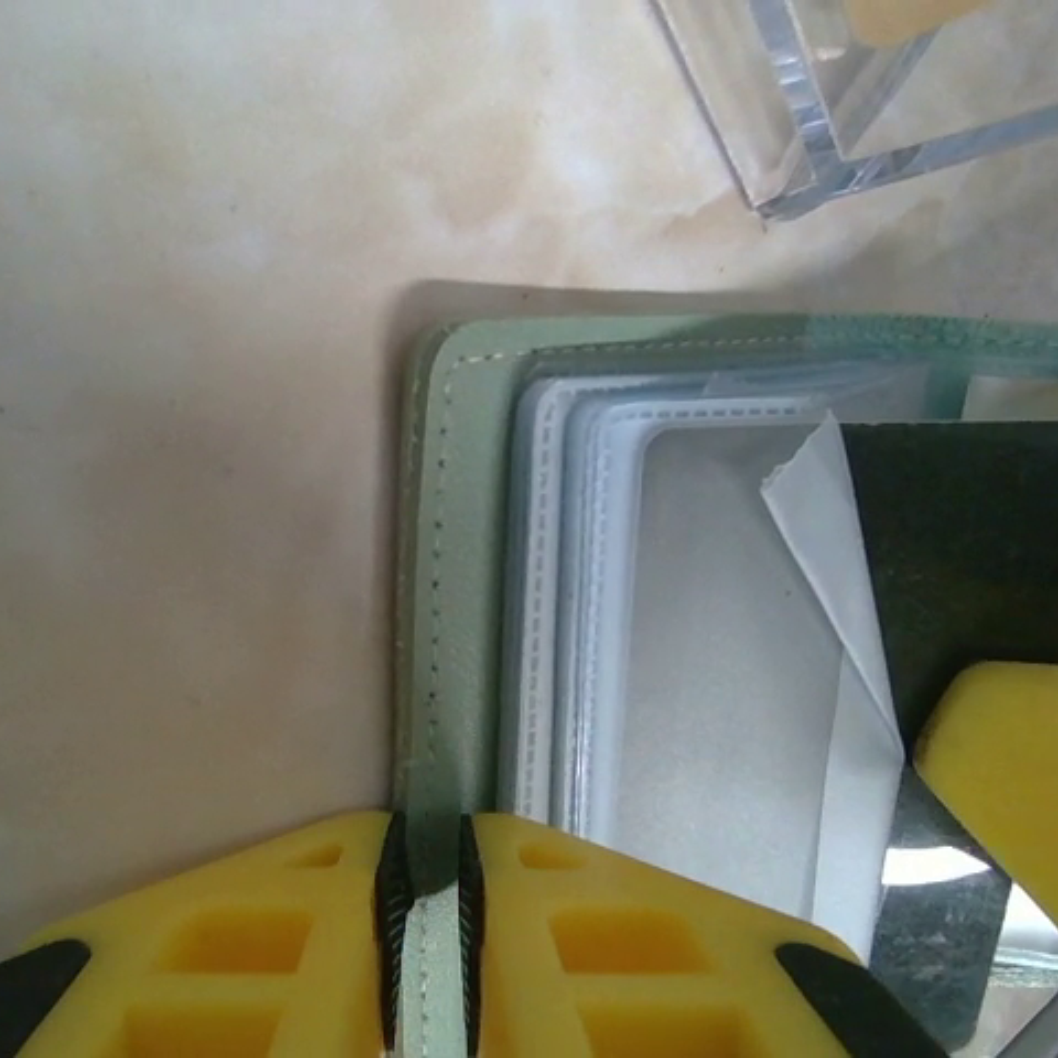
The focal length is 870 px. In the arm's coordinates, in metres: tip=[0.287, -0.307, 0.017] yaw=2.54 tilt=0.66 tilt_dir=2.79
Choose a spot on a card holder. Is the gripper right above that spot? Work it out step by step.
Card holder: at (463, 574)
Going straight down, the gripper lands at: (433, 852)
Offset right in the picture ≈ 0.003 m
Offset up in the picture ≈ 0.031 m
Picture right, in the arm's axes = (cos(yaw), sin(yaw)) = (cos(2.54), sin(2.54)) = (-0.824, 0.566)
Picture up, in the arm's axes = (-sin(yaw), cos(yaw)) = (-0.566, -0.824)
Move = offset right · picture right + offset up · picture up = 0.003 · (-0.824, 0.566) + 0.031 · (-0.566, -0.824) = (-0.020, -0.024) m
Target = tip + move = (0.287, -0.307) + (-0.020, -0.024) = (0.267, -0.331) m
Length of the move = √((-0.020)² + (-0.024)²) = 0.031 m
Lined up (within 0.02 m)? 0.031 ≥ 0.02, so no
